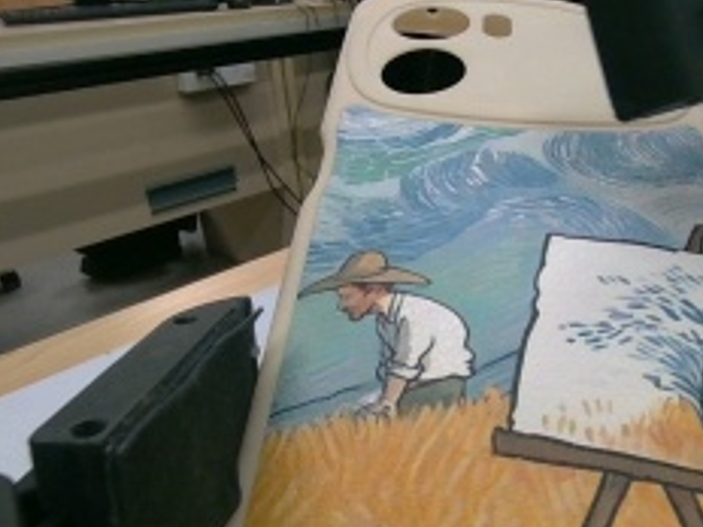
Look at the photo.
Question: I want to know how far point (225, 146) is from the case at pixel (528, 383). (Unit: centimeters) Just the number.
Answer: 155.8

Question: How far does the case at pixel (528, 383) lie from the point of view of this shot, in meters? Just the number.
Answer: 0.080

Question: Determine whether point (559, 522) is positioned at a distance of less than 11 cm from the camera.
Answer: yes

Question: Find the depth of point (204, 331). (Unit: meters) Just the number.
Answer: 0.082

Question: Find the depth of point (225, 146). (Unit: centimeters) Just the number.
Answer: 158.2

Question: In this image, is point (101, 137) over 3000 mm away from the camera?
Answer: no

